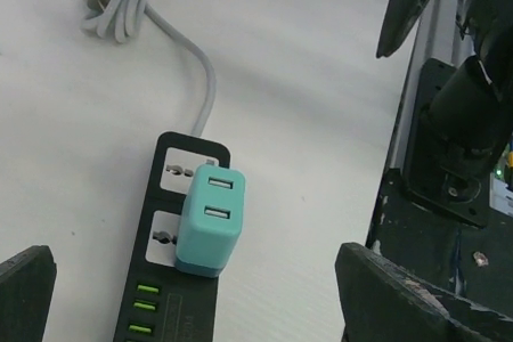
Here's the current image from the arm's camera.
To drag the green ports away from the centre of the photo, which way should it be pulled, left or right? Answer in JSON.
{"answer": "left"}
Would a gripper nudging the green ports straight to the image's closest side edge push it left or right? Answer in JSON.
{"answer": "left"}
